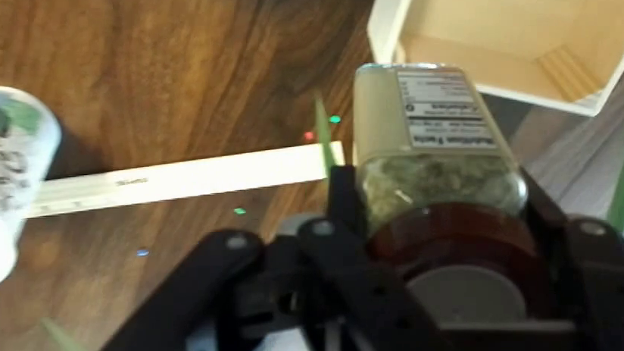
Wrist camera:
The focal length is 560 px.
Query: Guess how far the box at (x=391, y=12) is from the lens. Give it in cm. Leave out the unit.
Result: 29.0
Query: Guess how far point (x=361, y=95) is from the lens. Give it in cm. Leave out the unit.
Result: 18.7
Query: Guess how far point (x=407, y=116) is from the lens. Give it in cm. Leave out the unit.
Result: 16.2
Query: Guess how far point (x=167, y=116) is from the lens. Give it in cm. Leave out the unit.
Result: 38.5
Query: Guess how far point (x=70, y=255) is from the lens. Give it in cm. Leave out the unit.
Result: 46.4
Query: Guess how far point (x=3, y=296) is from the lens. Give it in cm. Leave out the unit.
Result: 49.3
